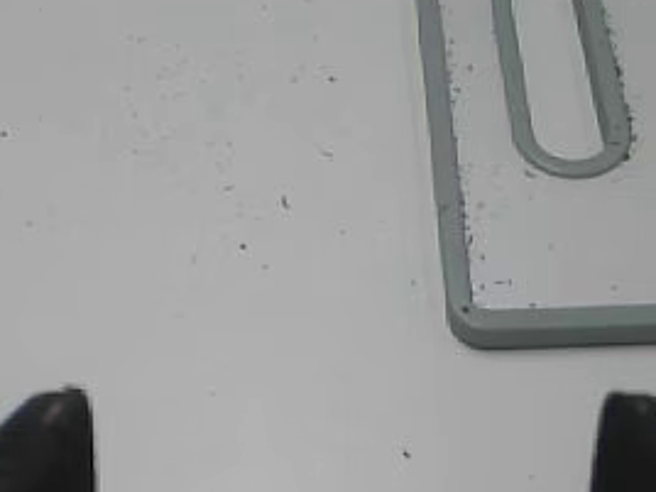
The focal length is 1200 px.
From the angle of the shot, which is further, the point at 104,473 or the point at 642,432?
the point at 104,473

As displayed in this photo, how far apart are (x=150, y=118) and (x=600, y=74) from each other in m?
0.161

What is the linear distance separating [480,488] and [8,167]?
196 mm

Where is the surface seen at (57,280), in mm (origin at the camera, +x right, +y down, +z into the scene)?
(-88, 11, 394)

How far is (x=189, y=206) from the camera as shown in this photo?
40.7 cm

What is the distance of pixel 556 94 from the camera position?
42.6 cm

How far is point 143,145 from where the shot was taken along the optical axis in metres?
0.423

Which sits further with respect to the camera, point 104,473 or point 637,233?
point 637,233

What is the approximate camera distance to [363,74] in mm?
437

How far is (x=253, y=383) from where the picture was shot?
37.1cm

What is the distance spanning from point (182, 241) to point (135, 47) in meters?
0.091

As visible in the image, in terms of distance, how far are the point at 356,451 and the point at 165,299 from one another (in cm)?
8.0

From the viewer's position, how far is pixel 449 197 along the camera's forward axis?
0.400 metres

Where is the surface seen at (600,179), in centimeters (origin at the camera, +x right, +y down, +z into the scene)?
(9.1, -2.2, 40.1)

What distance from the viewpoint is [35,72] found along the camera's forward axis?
0.444m

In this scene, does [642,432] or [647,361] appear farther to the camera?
[647,361]

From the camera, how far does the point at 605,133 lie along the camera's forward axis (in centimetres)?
41.1

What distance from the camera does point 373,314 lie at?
1.254 feet

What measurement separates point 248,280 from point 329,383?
0.045 m

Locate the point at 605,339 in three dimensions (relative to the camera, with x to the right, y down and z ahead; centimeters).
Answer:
(8.5, 2.8, 37.1)

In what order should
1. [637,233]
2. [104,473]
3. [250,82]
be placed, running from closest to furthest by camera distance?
[104,473] → [637,233] → [250,82]

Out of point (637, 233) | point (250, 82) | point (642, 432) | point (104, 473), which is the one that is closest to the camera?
point (642, 432)

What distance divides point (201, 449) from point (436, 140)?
0.439 feet
